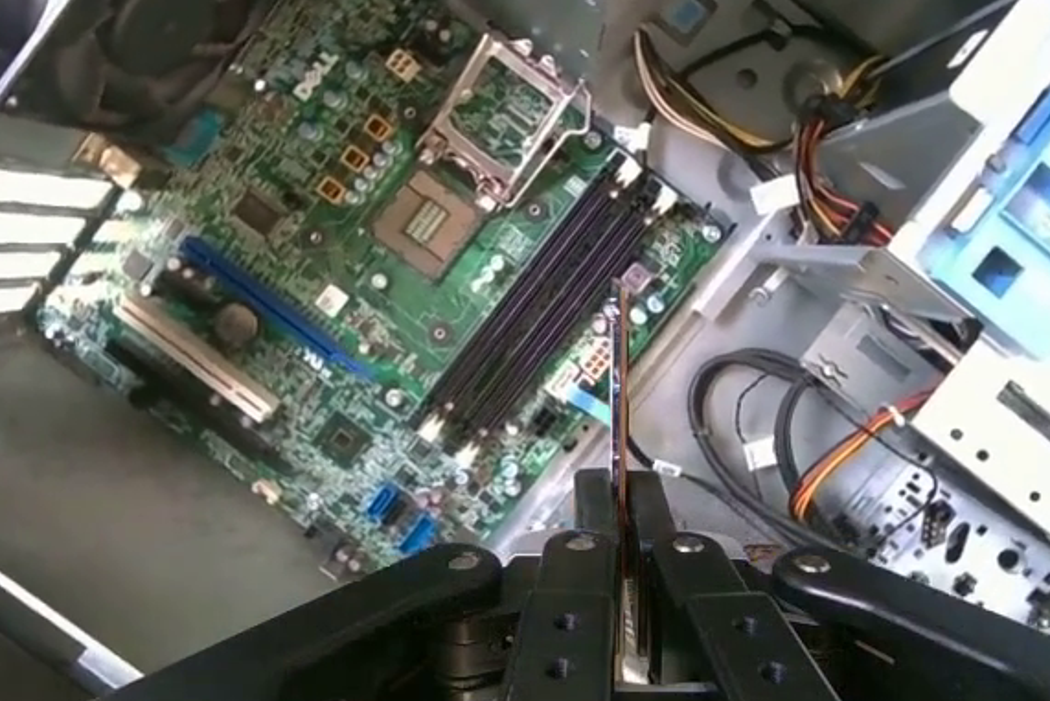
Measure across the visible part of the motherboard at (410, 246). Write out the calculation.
Physical size ≈ 25.0 cm
Opposite edges: (235, 474), (553, 62)
Size in the image = sqrt((553 - 235)^2 + (474 - 62)^2) = 520 px
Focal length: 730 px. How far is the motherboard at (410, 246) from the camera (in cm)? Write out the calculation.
Distance = focal length * physical size / size in the image = 730 * 25.0 / 520 = 35.1 cm
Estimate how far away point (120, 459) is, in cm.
32.0
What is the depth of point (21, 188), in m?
0.289
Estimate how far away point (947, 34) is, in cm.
24.6
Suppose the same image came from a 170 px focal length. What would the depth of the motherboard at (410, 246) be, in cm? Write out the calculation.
Distance = focal length * physical size / size in the image = 170 * 25.0 / 520 = 8.2 cm
